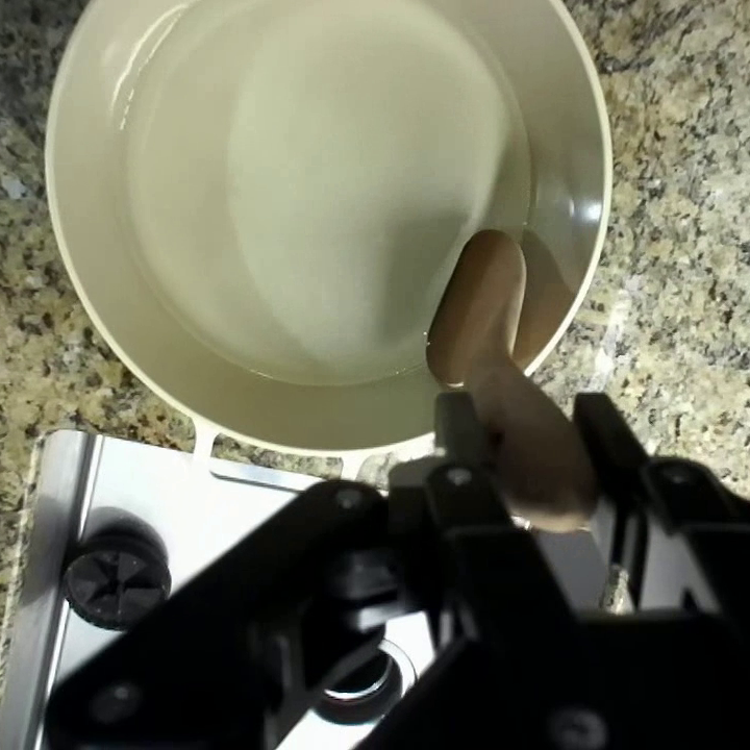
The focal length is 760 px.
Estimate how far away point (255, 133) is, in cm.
41.3
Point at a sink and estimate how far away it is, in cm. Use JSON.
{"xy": [191, 509], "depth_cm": 63.7}
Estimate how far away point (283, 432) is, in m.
0.373
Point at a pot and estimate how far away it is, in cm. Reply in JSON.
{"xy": [67, 234], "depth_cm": 32.4}
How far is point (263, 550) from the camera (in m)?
0.107
